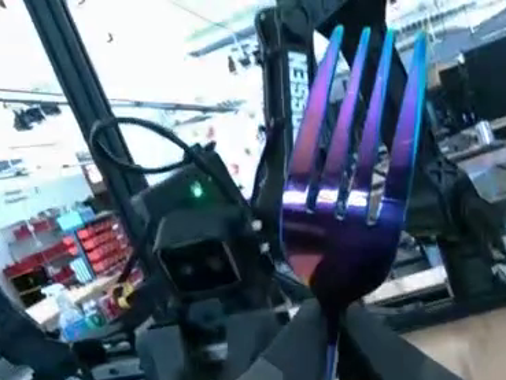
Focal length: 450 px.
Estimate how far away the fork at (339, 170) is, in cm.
9.6
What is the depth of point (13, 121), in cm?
418.3
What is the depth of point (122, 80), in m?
4.382
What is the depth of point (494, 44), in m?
4.506
